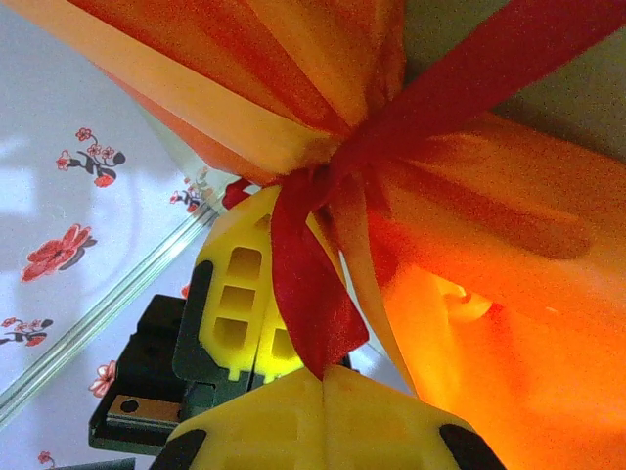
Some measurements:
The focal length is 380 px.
1. What depth does the camera see point (110, 376) at?
[A] 0.456 meters
[B] 1.206 meters
[C] 0.742 meters
C
2. How far into the scene is point (12, 268), counting from the camera?
[A] 1.061 meters
[B] 0.545 meters
B
3. depth from camera for point (183, 262)
[A] 1.505 meters
[B] 0.817 meters
B
4. From the camera, how far is point (608, 300)?
[A] 0.040 meters
[B] 0.019 meters
[C] 0.165 meters
[D] 0.081 meters
D
